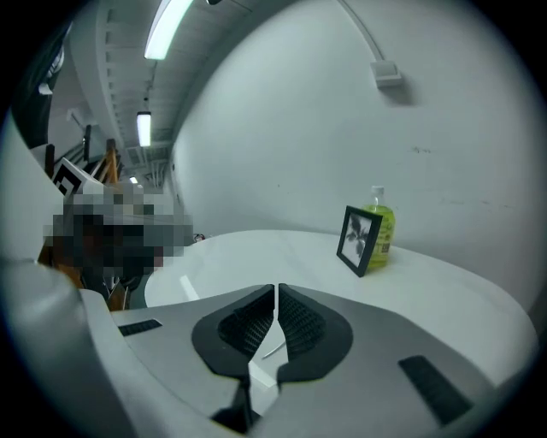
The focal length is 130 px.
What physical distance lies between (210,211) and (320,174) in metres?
1.288

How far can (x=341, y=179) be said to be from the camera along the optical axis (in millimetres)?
447

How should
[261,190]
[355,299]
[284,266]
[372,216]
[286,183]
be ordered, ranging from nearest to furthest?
1. [355,299]
2. [372,216]
3. [284,266]
4. [286,183]
5. [261,190]

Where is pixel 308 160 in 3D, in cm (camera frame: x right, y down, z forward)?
(13.4, -25.7, 50.9)

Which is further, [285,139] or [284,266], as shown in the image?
[285,139]

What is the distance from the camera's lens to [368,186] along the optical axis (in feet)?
1.278

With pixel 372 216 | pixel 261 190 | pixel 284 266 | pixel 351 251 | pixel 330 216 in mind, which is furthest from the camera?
pixel 261 190

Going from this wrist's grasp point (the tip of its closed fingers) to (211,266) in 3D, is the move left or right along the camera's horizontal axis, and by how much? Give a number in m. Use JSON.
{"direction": "left", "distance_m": 0.212}

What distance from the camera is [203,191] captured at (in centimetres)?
137.6

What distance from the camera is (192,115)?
1195mm

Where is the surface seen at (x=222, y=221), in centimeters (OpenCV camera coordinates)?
(-53.6, 0.8, 121.8)

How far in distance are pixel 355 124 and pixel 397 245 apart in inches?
18.00

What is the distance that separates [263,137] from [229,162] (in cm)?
38.5

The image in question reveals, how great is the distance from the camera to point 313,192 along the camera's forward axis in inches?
21.21

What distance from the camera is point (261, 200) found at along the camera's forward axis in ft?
2.496

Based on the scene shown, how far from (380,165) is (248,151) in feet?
2.262

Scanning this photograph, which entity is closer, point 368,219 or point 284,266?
point 368,219

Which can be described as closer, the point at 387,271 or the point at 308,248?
the point at 387,271

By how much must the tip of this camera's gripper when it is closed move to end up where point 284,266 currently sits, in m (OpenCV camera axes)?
(0.027, 0.077, 0.255)

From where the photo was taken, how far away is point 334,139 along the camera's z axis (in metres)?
0.417

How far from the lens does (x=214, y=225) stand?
4.562 feet

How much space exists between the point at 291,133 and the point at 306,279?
58.1cm

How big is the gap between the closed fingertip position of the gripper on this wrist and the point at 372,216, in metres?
0.265

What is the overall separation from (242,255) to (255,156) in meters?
0.556

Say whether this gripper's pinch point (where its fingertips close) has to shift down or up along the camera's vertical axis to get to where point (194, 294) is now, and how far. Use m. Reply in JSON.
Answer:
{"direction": "down", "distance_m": 0.133}

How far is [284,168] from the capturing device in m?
0.600

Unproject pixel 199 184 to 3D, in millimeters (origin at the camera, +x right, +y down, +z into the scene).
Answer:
(-957, -454, 1426)
